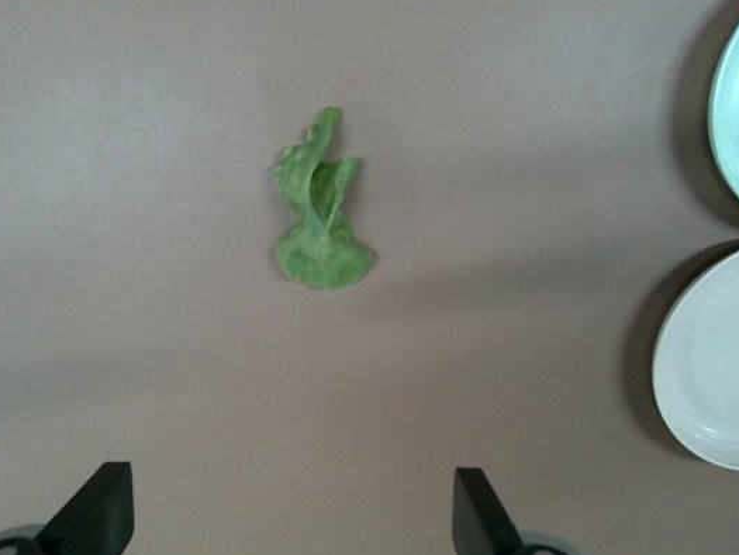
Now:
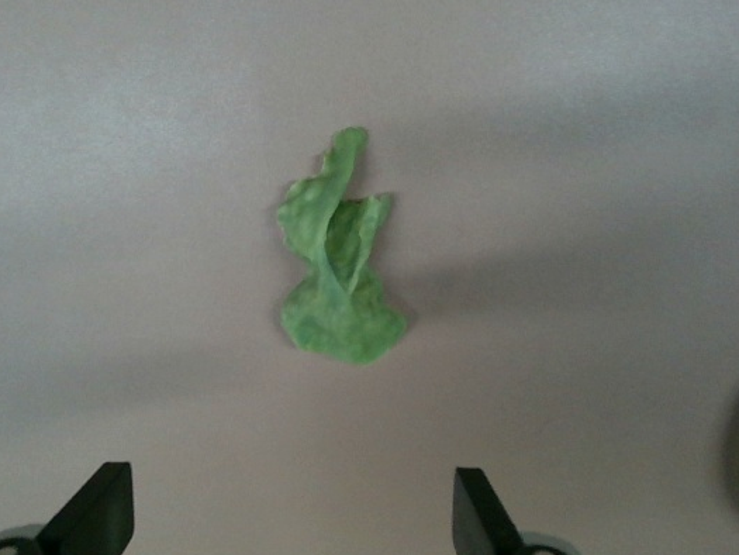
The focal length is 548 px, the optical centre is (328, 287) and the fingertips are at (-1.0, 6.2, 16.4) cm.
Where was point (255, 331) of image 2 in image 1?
[254, 267]
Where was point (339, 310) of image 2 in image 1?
[320, 241]
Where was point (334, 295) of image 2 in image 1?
[316, 229]
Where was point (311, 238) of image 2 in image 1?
[299, 186]
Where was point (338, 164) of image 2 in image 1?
[319, 133]
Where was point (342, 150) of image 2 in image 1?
[322, 124]
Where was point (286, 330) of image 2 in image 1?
[280, 263]
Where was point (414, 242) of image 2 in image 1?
[378, 198]
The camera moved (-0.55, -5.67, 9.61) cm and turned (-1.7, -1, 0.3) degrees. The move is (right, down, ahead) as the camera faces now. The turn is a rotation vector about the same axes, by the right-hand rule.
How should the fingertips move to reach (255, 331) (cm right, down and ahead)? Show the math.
Same point in image 1: (254, 267)
Lens distortion: small
Without the rotation = (254, 267) rotated by (1.7, 1, -0.3) degrees = (263, 251)
Parallax in y = 251 − 331 = -80 px
Pixels from centre = 251 − 287 = -36 px
Depth = (focal length × move down − pixels from centre × move ahead) ÷ parallax = (548 × (-5.67) − (-36) × 9.61) ÷ (-80) = (-3107.16 − (-345.96)) ÷ (-80) = -2761.2 ÷ (-80) = 34.5 cm
Right of the camera = (x − centre x) × depth ÷ focal length = (255 − 328) × 34.5 ÷ 548 = -4.6 cm
Down from the camera = (y − centre y) × depth ÷ focal length = (331 − 287) × 34.5 ÷ 548 = 2.8 cm
Offset = (right, down, depth) − fingertips = (-4.6, 2.8, 34.5) − (-1.0, 6.2, 16.4) = (-3.6, -3.4, 18.1) cm
Between the fingers? no
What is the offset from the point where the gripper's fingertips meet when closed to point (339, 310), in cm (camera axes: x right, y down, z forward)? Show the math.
Same point in image 1: (320, 241)
Lens distortion: small
Without the rotation = (320, 241) rotated by (1.7, 1, -0.3) degrees = (329, 225)
Parallax in y = 225 − 310 = -85 px
Pixels from centre = 225 − 287 = -62 px
Depth = (focal length × move down − pixels from centre × move ahead) ÷ parallax = (548 × (-5.67) − (-62) × 9.61) ÷ (-85) = (-3107.16 − (-595.82)) ÷ (-85) = -2511.34 ÷ (-85) = 29.5 cm
Right of the camera = (x − centre x) × depth ÷ focal length = (339 − 328) × 29.5 ÷ 548 = 0.6 cm
Down from the camera = (y − centre y) × depth ÷ focal length = (310 − 287) × 29.5 ÷ 548 = 1.2 cm
Offset = (right, down, depth) − fingertips = (0.6, 1.2, 29.5) − (-1.0, 6.2, 16.4) = (1.6, -5.0, 13.1) cm
Between the fingers? no
